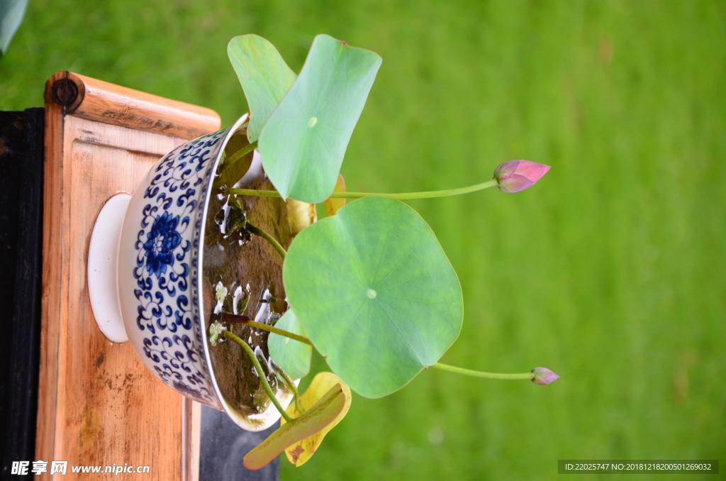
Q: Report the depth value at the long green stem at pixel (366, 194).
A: 490 mm
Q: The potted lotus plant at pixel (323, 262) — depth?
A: 468 mm
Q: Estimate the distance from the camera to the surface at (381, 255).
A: 491 mm
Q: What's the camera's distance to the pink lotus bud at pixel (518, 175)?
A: 505 mm
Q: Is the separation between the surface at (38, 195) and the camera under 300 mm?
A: no
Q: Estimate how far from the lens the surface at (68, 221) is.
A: 501 mm
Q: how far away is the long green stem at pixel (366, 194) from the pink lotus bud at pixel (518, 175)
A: 107 mm
